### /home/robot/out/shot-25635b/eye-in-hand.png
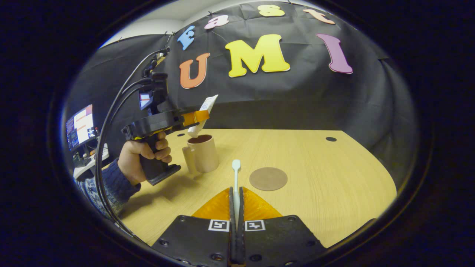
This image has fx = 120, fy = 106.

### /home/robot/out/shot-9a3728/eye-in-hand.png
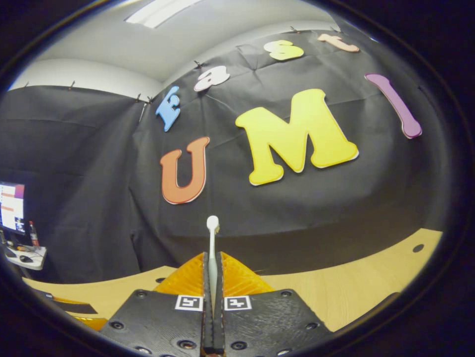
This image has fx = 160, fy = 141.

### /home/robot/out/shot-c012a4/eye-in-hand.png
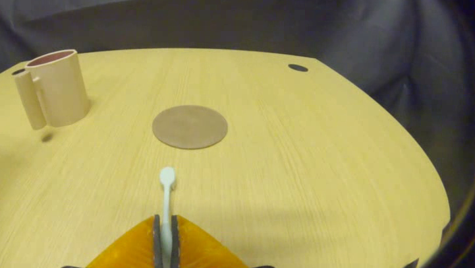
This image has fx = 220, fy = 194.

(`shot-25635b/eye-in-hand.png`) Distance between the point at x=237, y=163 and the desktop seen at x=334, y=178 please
roughly 24.5 cm
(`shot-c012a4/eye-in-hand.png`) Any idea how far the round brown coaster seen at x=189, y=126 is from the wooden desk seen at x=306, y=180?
roughly 15.2 cm
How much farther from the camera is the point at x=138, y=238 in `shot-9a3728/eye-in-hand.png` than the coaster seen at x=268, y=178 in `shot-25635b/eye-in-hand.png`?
48.3 cm
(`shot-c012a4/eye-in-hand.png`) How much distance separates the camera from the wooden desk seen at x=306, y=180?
roughly 20.4 cm
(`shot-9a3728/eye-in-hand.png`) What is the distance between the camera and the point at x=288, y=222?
roughly 41.3 cm
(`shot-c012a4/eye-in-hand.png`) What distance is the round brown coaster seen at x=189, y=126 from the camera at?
roughly 24.9 cm
